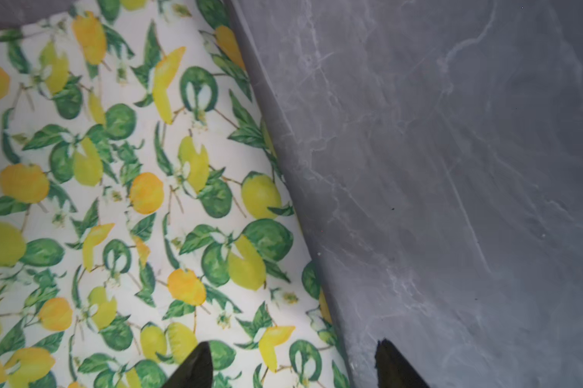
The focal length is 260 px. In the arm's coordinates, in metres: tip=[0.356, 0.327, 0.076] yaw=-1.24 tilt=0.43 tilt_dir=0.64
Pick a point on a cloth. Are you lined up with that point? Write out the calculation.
Cloth: pixel (115, 207)
Going straight down, the gripper lands at: (308, 301)
Offset right in the picture ≈ -0.115 m
Offset up in the picture ≈ 0.048 m
Picture right, in the arm's axes = (cos(yaw), sin(yaw)) = (cos(-1.24), sin(-1.24)) = (0.325, -0.946)
Picture up, in the arm's axes = (-sin(yaw), cos(yaw)) = (0.946, 0.325)
Move = offset right * picture right + offset up * picture up = -0.115 * (0.325, -0.946) + 0.048 * (0.946, 0.325) = (0.008, 0.124) m
New position = tip + move = (0.356, 0.327) + (0.008, 0.124) = (0.364, 0.451) m
Distance to move = sqrt(0.008^2 + 0.124^2) = 0.124 m
Lined up (within 0.02 m)? 0.124 >= 0.02, so no
